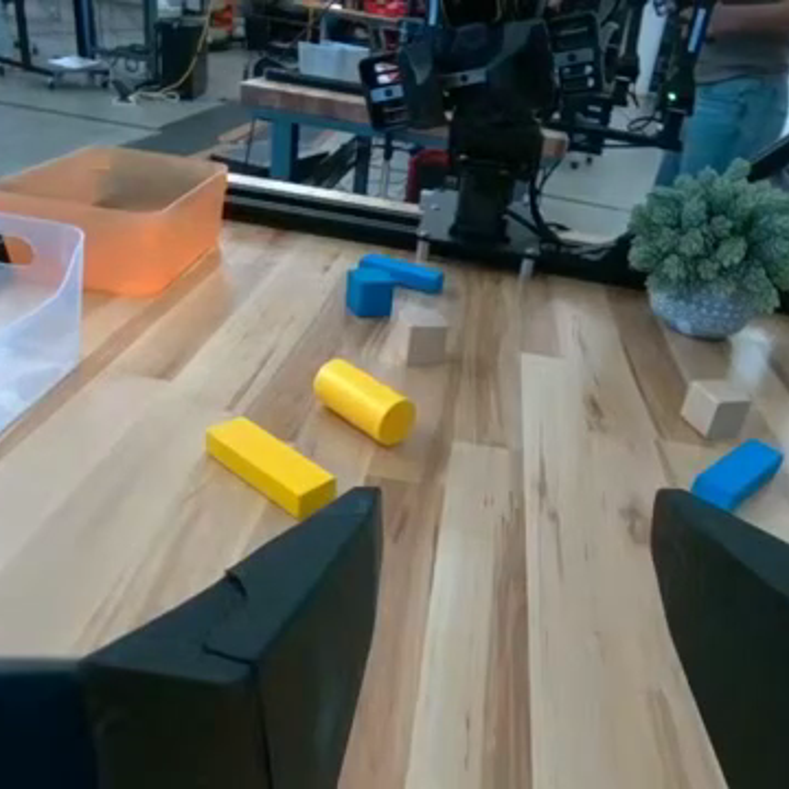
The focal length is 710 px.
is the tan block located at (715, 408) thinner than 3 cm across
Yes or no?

No.

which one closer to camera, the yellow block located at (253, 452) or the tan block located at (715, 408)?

The yellow block.

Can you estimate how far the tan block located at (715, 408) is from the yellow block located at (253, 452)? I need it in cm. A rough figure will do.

About 30 cm.

